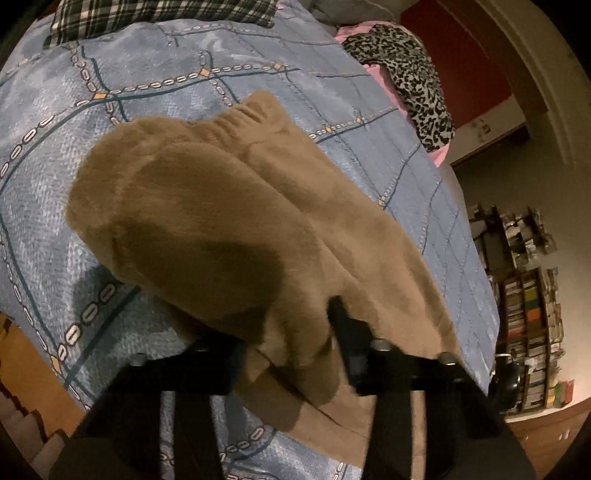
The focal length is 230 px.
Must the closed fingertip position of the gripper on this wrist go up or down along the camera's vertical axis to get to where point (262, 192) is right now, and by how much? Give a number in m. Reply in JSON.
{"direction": "up", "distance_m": 0.053}

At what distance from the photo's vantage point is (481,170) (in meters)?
3.330

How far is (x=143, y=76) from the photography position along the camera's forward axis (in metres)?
0.132

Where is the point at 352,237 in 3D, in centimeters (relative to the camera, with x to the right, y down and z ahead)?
(5.0, -0.6, 18.2)

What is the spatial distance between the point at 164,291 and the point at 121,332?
5.4 cm

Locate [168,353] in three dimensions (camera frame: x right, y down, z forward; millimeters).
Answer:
(-69, 61, 104)

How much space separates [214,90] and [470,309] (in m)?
0.817

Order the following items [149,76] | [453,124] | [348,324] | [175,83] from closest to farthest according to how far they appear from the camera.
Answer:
1. [348,324]
2. [149,76]
3. [175,83]
4. [453,124]

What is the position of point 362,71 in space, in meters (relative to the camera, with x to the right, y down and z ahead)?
(0.203, -0.497, 0.491)

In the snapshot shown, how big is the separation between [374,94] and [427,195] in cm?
30.6

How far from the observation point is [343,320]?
0.095 meters

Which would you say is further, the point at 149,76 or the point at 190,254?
the point at 149,76

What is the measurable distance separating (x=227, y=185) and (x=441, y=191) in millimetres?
717

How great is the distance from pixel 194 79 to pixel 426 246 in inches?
18.84

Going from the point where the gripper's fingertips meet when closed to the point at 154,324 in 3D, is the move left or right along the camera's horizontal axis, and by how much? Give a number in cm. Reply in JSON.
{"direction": "left", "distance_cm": 7.5}

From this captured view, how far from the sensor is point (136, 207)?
0.201 ft

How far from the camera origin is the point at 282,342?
9.9 centimetres

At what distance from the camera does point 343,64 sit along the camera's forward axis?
44.4cm

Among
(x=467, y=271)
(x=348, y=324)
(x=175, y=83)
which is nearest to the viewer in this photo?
(x=348, y=324)

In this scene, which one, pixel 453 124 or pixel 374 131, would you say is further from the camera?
pixel 453 124

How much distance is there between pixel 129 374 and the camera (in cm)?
5.2

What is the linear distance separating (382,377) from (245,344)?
0.057 m

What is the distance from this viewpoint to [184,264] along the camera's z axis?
2.76 inches

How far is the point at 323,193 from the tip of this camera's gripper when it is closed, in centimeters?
7.5

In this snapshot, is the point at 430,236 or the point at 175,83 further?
the point at 430,236

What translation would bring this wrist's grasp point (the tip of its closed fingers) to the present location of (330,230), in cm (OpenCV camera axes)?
(2.8, -4.5, 3.1)

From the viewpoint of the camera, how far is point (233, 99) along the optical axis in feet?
0.671
